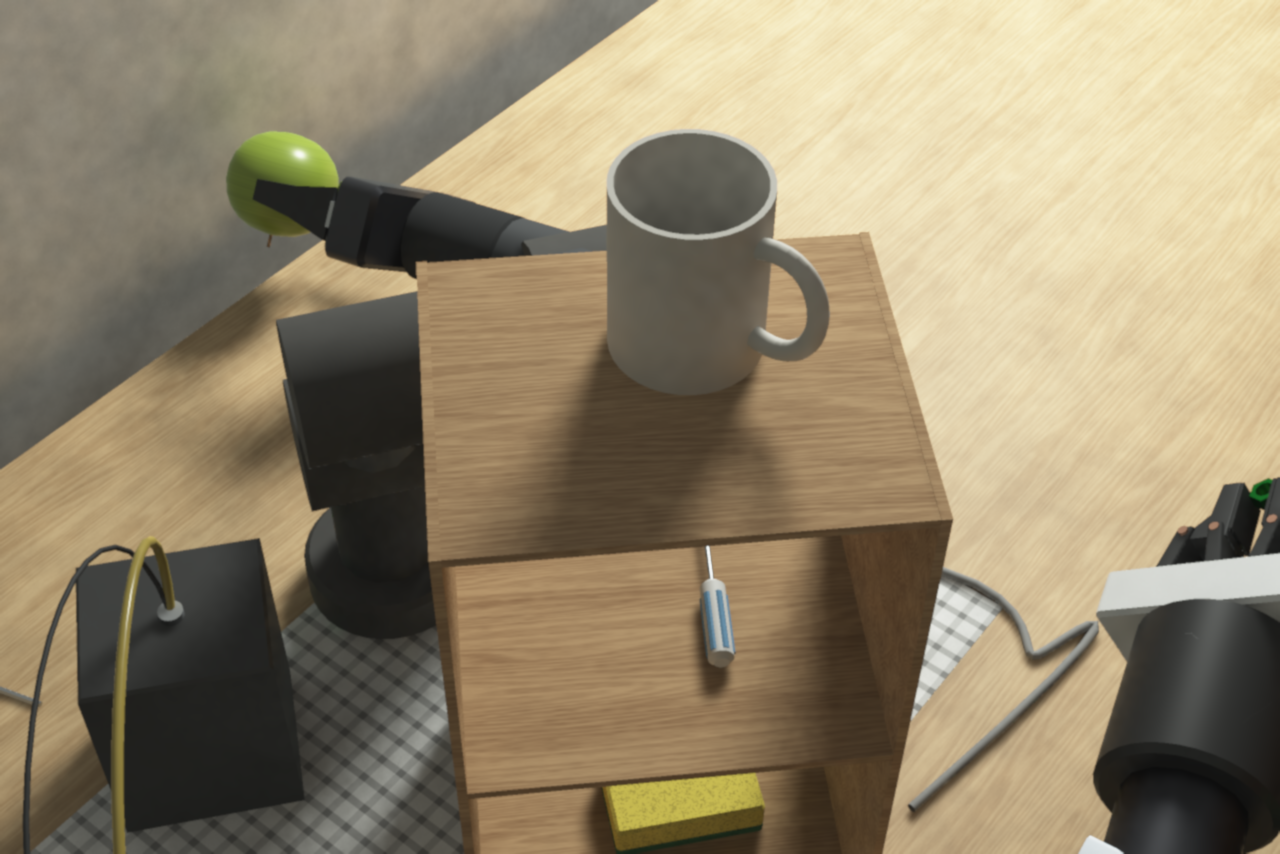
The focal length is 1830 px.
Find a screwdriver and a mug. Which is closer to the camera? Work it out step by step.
Screwdriver: pixel (716, 618), depth ≈ 96.4 cm
Mug: pixel (703, 283), depth ≈ 78.6 cm
Comparison: 78.6 < 96.4
Closer to the camera: mug
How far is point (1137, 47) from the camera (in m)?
1.658
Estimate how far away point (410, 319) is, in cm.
98.0
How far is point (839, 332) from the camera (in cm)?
86.5
